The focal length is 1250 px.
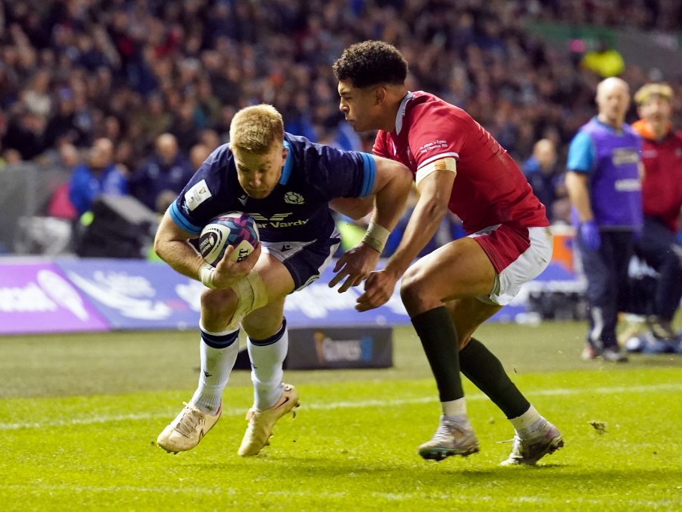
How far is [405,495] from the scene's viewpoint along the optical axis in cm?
490

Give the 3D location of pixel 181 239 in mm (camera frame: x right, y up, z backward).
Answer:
(-727, 74, -5721)

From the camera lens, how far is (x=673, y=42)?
35.7 metres

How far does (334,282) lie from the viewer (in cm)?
555

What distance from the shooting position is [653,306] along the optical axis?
12319 mm

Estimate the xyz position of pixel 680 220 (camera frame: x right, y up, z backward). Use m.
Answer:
(3.47, 0.36, -12.73)

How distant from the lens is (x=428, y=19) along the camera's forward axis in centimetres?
2744

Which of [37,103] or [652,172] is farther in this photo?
[37,103]

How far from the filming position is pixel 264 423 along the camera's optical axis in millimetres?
6066

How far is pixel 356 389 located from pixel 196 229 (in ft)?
11.8

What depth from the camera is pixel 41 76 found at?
17.6 m

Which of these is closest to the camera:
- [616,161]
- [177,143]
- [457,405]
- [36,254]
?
[457,405]

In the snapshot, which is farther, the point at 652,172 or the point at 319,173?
the point at 652,172

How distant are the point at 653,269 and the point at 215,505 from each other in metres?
8.49

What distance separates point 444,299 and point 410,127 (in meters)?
0.82

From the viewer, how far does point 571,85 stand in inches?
1152

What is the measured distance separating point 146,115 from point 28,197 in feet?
11.6

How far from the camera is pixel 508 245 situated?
230 inches

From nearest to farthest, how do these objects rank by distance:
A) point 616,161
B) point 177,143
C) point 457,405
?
point 457,405, point 616,161, point 177,143

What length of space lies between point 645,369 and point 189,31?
12972 millimetres

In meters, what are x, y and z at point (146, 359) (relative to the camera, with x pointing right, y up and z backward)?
(-1.68, -0.90, -10.84)

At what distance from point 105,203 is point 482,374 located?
10.3 meters
